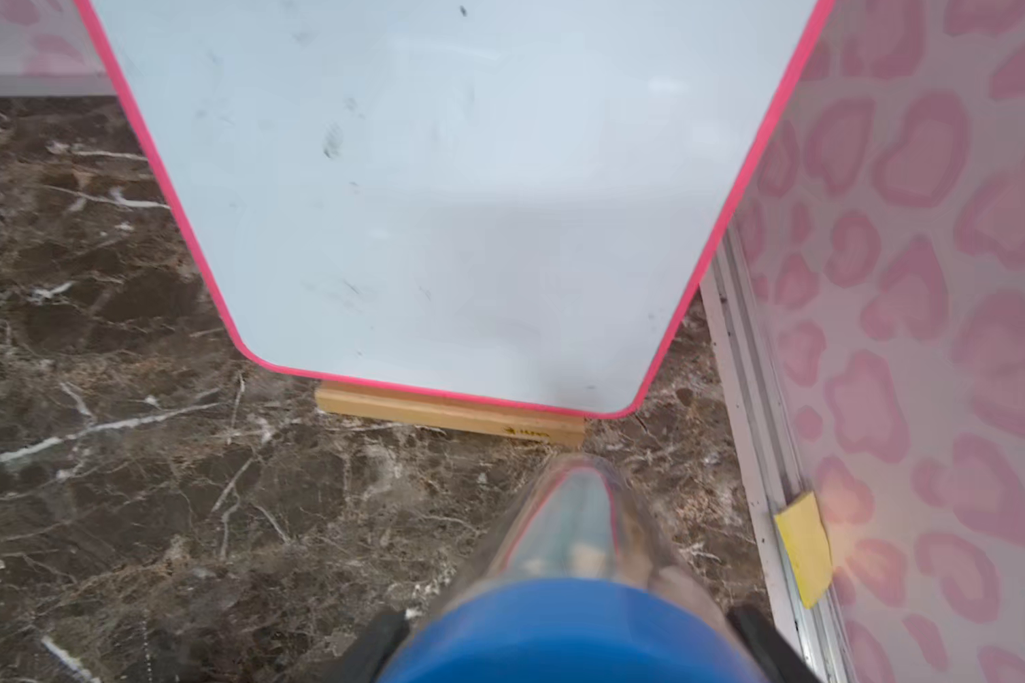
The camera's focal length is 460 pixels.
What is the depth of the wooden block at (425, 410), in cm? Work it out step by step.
True size ≈ 19.0 cm
Endpoints: (315, 394), (584, 433)
Apparent size = √((584 - 315)² + (433 - 394)²) = 272 px
Depth = focal length · true size / apparent size = 460 · 19.0 / 272 = 32.1 cm
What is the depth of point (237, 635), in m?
0.327
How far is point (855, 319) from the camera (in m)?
0.394
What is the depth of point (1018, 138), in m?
0.269
